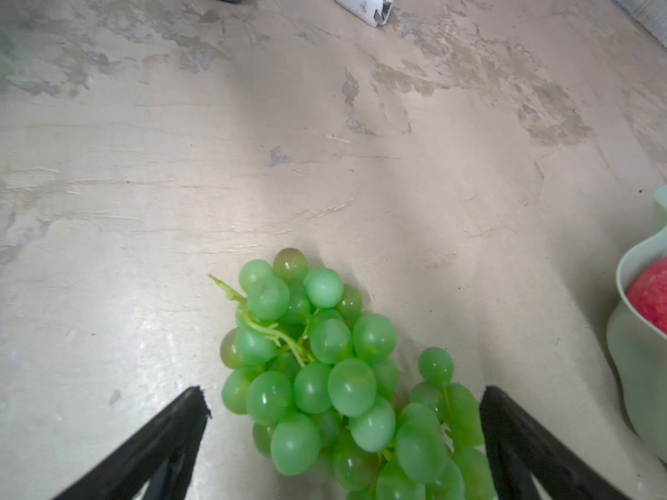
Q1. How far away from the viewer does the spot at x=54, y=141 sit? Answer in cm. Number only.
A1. 18.9

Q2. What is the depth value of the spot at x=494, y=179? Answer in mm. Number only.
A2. 229

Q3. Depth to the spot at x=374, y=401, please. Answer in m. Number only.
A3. 0.105

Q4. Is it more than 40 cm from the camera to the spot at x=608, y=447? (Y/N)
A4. N.

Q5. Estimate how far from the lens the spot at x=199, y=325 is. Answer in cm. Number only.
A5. 16.0

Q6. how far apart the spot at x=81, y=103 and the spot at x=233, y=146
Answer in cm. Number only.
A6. 10.7

